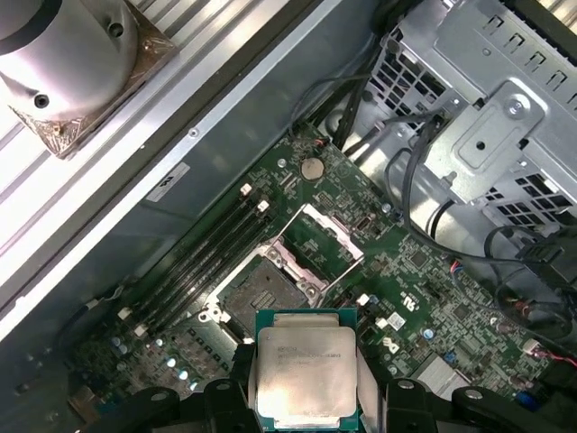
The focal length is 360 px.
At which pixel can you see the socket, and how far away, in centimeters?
(261,289), 31.2 centimeters

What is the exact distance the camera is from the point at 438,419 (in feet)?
0.325

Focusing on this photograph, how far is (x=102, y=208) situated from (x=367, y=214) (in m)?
0.217

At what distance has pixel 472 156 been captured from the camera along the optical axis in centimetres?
23.7

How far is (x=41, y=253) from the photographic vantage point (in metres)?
0.169

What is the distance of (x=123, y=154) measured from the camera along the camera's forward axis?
0.346 meters

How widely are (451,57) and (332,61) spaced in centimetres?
8.5

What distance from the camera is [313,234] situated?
12.49 inches

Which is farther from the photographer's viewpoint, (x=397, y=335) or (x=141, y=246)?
(x=397, y=335)

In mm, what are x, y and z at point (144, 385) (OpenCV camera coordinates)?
(-124, 144, 310)

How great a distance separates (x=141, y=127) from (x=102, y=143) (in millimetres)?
41

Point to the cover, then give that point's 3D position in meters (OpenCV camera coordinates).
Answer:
[345,239], at (0.044, 0.014, 0.267)

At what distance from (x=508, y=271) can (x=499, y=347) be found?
66 mm

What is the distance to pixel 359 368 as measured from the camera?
0.148 meters

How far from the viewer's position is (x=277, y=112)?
260mm

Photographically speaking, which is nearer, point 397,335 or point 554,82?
point 554,82

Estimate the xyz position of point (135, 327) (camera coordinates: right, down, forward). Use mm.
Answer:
(-127, 90, 300)

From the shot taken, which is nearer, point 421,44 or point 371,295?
point 421,44

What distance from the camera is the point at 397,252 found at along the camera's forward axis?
31.5cm
